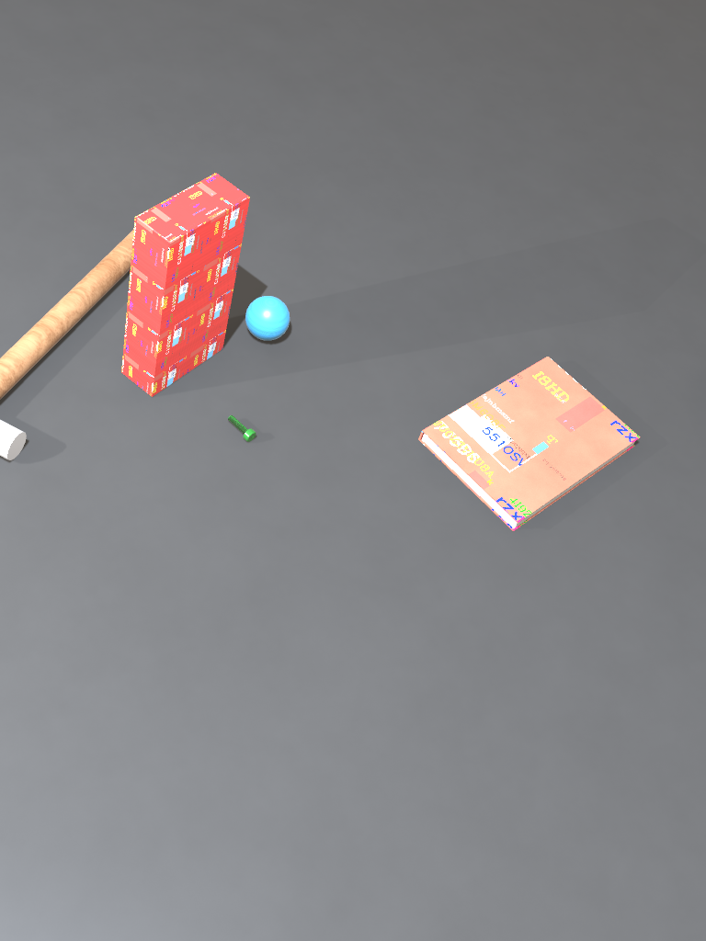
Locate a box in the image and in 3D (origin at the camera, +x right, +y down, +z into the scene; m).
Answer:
[182,281], at (-0.142, -0.157, 0.972)

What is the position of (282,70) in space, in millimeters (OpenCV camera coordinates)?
(-86, -489, 1425)

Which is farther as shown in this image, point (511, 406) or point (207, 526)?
point (511, 406)

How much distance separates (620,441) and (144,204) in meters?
0.545

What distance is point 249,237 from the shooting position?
4.012 feet

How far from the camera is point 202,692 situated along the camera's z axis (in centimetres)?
89.0

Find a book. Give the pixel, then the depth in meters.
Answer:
(529, 441), 1.106 meters

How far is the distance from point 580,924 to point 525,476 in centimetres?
40.0

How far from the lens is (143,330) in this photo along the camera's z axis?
39.73 inches

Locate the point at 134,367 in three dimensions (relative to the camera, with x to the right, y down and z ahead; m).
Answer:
(-0.196, -0.093, 1.050)

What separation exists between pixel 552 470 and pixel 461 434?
9.1 centimetres

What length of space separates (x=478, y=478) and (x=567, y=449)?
0.343 feet

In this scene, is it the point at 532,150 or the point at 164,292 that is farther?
the point at 532,150

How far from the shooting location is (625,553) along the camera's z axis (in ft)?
3.492

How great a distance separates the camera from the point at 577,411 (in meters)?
1.146

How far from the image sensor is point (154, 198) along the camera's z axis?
4.032ft

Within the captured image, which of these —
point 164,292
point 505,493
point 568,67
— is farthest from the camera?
point 568,67

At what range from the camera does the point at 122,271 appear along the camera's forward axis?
112.8cm

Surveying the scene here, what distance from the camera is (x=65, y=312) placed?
3.505 ft
